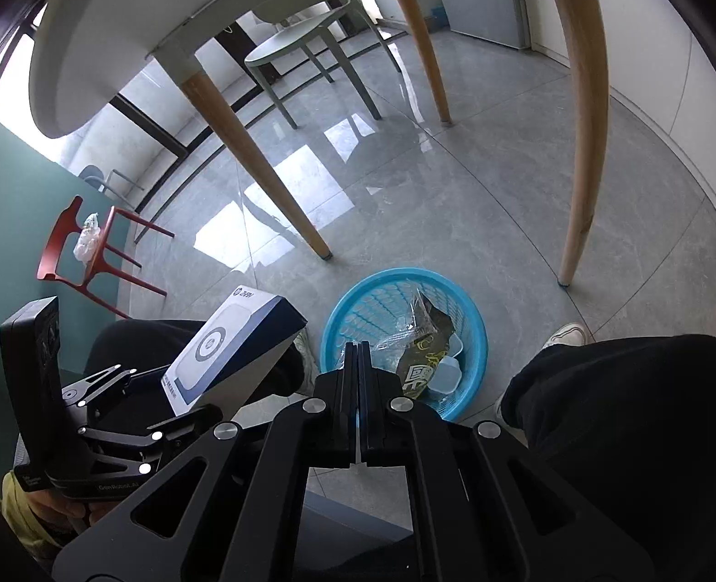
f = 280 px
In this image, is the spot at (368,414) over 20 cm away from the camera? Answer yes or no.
No
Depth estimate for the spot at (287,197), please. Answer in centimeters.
60.3
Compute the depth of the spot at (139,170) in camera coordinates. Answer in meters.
2.244
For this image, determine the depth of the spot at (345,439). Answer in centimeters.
7.2
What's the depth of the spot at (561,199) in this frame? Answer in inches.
24.5
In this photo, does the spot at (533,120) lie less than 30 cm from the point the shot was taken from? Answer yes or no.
No
